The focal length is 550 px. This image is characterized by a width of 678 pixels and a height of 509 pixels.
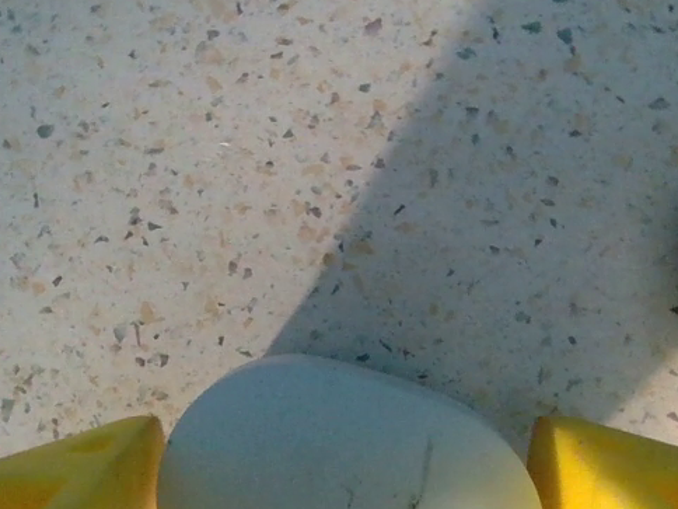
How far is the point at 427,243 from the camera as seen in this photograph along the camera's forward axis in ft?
0.353

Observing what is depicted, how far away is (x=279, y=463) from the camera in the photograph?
78mm

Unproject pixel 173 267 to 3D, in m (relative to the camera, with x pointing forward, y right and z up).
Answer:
(0.110, -0.033, -0.002)

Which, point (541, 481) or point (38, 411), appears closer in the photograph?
point (541, 481)

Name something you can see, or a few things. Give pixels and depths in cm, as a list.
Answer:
- held case (352, 462): 7.8 cm

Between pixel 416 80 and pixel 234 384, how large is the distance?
6.9 centimetres

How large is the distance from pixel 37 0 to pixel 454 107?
92 millimetres

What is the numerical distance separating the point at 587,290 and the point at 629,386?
1.9 cm

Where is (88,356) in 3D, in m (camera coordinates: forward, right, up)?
(0.110, -0.050, -0.020)

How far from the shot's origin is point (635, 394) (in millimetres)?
104

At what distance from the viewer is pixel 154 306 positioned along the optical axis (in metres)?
0.110

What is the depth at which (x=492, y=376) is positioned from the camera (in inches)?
4.15

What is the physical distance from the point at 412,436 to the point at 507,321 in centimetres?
3.7

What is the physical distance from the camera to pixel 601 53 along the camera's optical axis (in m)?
0.108

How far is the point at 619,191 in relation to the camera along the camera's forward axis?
0.106 m

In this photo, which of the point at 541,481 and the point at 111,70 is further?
the point at 111,70

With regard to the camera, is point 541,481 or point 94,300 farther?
point 94,300

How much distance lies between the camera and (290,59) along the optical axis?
0.366ft
